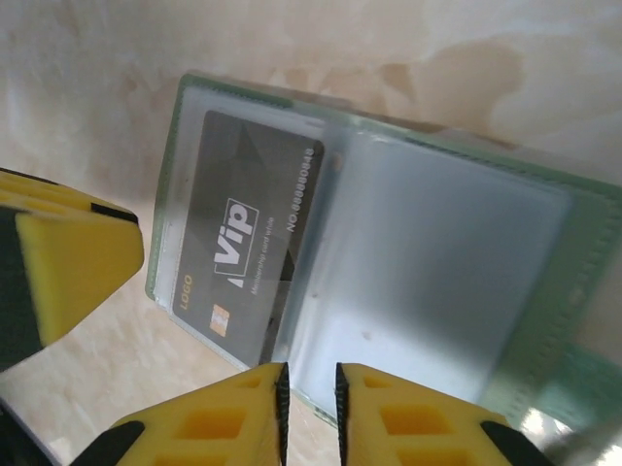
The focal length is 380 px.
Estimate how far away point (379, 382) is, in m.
0.079
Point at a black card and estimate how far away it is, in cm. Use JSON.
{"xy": [256, 175], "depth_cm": 13.8}
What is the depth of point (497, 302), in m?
0.104
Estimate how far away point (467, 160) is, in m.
0.104
